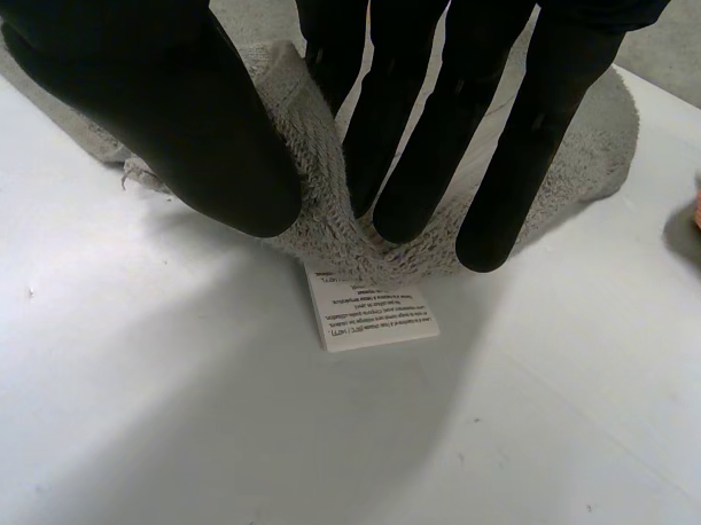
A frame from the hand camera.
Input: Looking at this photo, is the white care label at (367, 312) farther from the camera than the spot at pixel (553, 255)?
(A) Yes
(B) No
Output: B
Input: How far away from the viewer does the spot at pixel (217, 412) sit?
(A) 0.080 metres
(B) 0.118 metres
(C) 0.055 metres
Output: B
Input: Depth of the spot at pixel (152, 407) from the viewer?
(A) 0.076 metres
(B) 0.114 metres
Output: B
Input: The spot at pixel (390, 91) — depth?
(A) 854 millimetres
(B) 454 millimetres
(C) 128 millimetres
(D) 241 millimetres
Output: C
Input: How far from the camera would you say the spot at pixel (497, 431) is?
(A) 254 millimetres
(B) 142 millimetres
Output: B
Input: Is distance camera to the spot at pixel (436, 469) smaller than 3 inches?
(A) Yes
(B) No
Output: B
